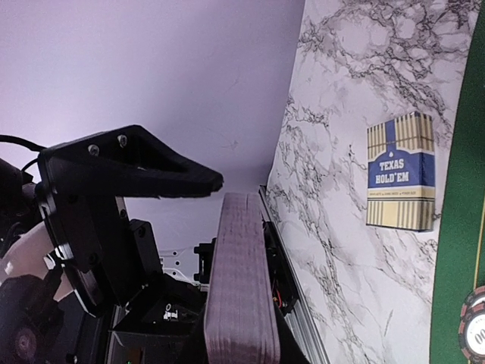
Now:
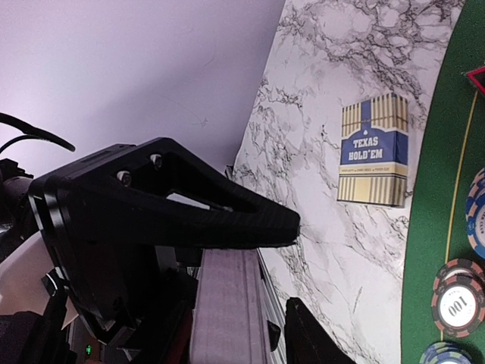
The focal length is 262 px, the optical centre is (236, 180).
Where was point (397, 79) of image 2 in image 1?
[420, 94]
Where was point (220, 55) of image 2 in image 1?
[244, 77]
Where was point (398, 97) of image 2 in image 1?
[421, 116]
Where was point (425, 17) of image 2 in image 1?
[442, 24]
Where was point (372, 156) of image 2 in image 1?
[398, 179]
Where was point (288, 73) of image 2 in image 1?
[312, 92]
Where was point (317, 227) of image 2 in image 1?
[349, 249]
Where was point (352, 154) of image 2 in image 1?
[378, 177]
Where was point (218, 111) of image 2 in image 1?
[247, 133]
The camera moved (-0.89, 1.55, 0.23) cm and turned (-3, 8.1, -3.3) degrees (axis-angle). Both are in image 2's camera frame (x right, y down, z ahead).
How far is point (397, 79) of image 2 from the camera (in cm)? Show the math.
Same point in image 1: (420, 94)
Lens distortion: too large to triangulate
Depth by eye ≈ 18.7 cm
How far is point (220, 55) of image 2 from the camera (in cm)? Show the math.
Same point in image 1: (244, 77)
Lens distortion: too large to triangulate
Depth by eye ≈ 48.7 cm
